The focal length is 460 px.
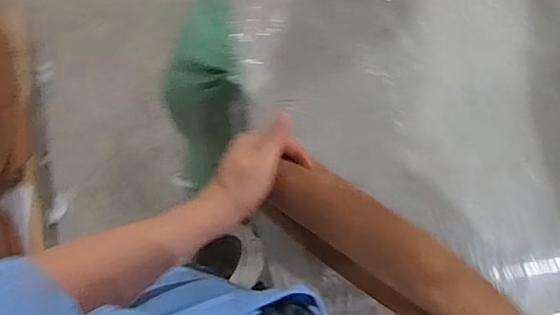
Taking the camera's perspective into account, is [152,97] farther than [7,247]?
Yes

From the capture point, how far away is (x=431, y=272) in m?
0.49

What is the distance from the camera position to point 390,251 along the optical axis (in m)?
0.48

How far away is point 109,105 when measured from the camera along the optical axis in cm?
140.3

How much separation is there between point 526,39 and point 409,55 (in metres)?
0.21

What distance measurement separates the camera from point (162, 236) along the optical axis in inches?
17.28

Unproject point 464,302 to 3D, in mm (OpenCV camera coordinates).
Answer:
(203, 159, 505)

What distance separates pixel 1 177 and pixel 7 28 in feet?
1.61

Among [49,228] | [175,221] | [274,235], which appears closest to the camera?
[175,221]

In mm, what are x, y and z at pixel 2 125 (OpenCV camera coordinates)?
(-697, -79, 1134)

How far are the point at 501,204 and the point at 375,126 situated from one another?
0.24 meters

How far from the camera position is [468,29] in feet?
2.45

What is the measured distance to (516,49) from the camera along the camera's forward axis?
0.76 meters

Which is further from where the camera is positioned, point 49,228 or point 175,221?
point 49,228

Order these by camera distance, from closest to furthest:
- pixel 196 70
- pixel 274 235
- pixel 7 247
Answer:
pixel 274 235
pixel 196 70
pixel 7 247

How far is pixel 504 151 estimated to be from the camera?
750mm

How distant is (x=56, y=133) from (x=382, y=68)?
1.07 m

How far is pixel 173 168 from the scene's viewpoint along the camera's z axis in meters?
1.42

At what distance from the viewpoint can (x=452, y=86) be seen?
2.421 feet

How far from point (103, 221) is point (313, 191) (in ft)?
3.63

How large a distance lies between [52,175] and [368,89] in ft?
3.50

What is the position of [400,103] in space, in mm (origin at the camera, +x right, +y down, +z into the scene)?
(194, -87, 736)

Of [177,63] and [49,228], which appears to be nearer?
[177,63]
